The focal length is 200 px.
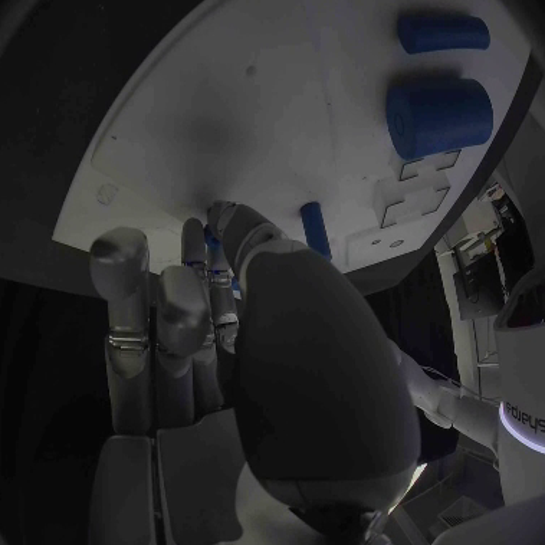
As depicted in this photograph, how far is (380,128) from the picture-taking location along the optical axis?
105 millimetres

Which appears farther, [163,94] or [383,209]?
[383,209]

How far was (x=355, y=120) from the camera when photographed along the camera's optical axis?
9.9cm

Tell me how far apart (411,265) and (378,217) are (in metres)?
0.404

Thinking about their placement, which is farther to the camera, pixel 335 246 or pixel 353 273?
pixel 353 273

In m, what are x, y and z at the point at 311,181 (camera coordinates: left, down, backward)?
(-0.026, -0.048, -0.122)

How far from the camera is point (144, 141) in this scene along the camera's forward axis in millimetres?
70

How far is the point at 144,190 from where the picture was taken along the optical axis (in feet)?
0.307

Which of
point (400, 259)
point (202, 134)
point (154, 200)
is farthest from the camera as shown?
point (400, 259)

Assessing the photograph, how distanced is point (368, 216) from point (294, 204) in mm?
110

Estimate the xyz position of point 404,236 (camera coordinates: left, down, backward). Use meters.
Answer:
(-0.193, -0.045, -0.248)

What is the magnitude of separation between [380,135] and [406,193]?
5.5 cm

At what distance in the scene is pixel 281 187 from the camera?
12.2 cm

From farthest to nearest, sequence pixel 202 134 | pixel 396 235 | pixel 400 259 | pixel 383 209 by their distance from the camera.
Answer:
pixel 400 259 > pixel 396 235 > pixel 383 209 > pixel 202 134

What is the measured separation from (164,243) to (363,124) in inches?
7.07

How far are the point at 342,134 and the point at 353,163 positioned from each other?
0.092 ft

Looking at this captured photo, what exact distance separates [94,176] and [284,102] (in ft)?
0.380

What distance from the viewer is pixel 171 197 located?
106 millimetres

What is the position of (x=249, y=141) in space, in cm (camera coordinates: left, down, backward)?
(1.1, -5.2, -8.8)

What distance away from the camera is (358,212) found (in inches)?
7.49

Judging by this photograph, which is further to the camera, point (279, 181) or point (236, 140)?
point (279, 181)

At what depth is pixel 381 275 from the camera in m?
0.494

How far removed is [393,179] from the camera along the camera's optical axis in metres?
0.137
